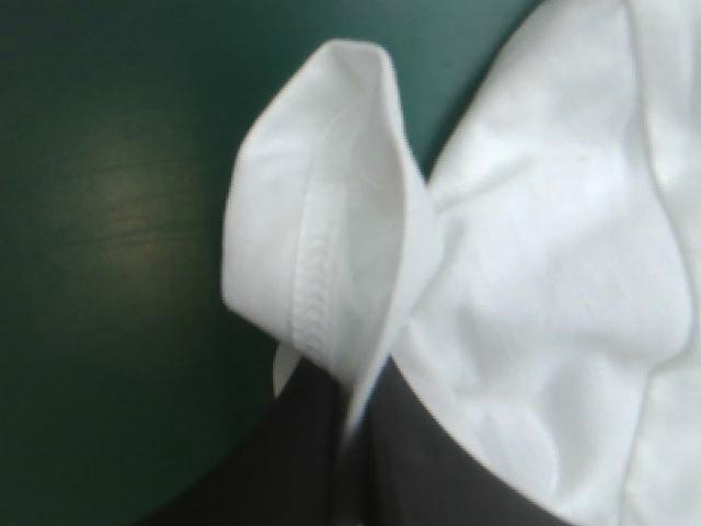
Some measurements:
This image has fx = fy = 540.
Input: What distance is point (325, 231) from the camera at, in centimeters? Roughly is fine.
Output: About 13 cm from the camera.
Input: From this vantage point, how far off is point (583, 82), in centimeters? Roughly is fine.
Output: About 14 cm from the camera.
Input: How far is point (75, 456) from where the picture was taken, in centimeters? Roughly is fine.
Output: 17 cm from the camera.
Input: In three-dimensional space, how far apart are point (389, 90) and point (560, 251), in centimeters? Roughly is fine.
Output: Around 6 cm, point to point.
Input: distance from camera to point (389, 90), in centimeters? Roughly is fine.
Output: The camera is 13 cm from point (389, 90).
